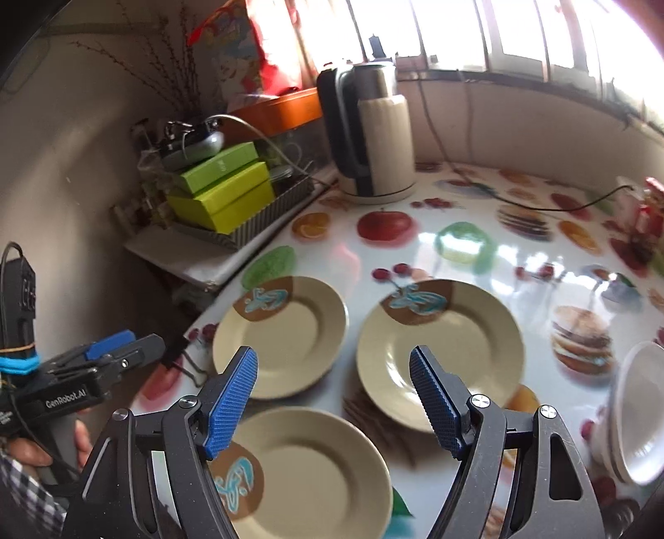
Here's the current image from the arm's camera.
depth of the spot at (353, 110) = 30 cm
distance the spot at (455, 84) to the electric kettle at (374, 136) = 28 cm
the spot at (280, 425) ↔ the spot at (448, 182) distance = 48 cm
